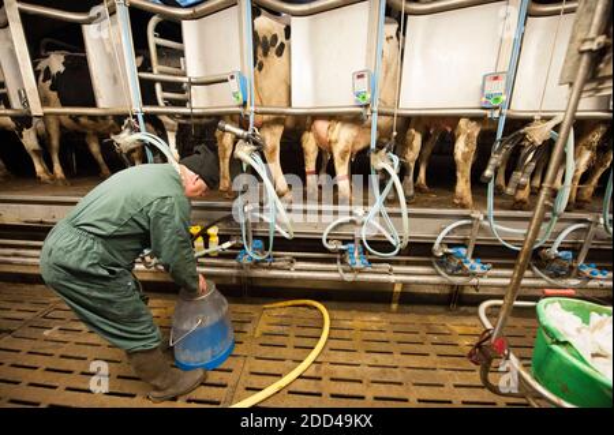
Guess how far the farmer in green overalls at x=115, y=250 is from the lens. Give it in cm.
About 157.8 centimetres from the camera.
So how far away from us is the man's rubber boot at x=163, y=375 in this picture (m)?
Somewhere near 1.731 metres.
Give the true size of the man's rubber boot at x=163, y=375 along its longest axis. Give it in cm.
It's 39.2 centimetres long.
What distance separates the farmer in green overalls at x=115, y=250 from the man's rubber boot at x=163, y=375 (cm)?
Roughly 74.6 centimetres in a straight line.
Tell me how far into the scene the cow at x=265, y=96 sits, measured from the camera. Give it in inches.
Looks like 102.3 inches.
